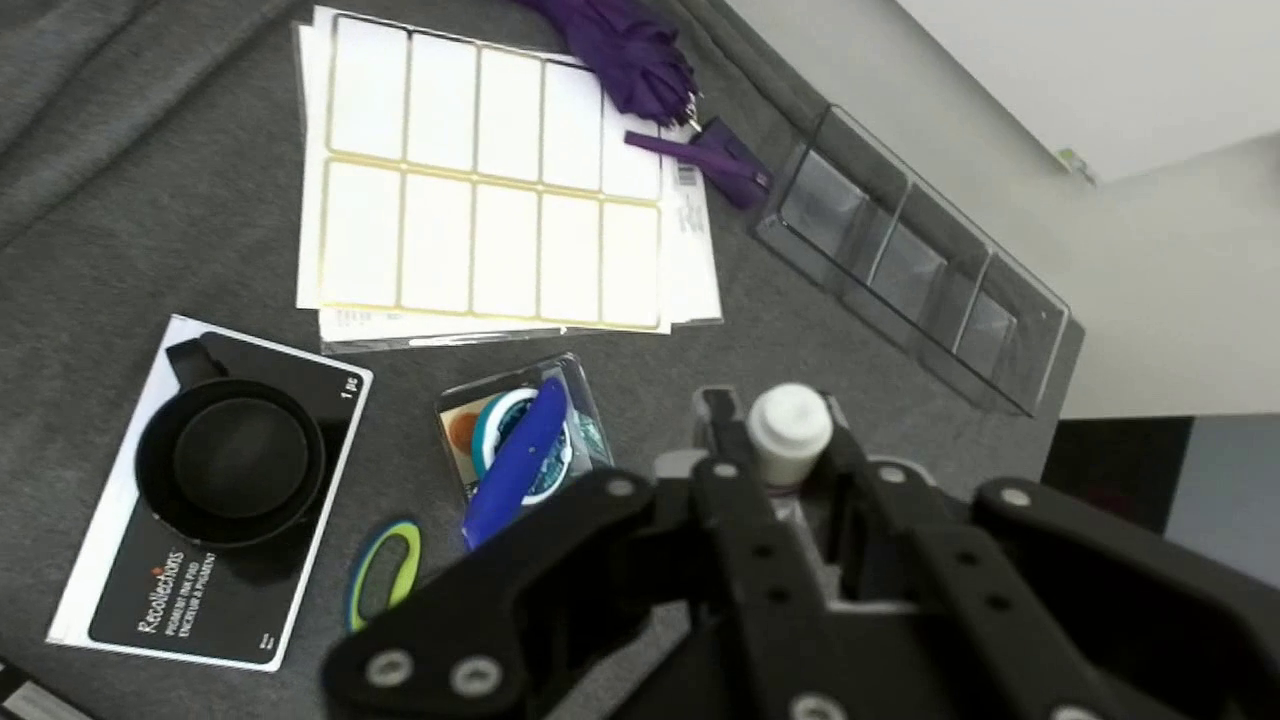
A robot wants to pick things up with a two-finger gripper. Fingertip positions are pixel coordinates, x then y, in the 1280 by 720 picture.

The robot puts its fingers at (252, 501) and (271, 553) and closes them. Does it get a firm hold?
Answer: Yes

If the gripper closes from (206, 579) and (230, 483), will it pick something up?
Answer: Yes

